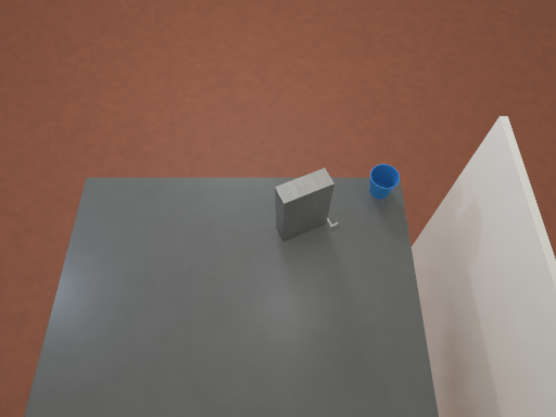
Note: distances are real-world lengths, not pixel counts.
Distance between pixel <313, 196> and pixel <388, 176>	34.0cm
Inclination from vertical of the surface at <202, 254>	90 degrees
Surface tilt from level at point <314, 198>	89 degrees
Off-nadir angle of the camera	29 degrees
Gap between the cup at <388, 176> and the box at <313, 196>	16.1cm
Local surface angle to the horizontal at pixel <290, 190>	0 degrees
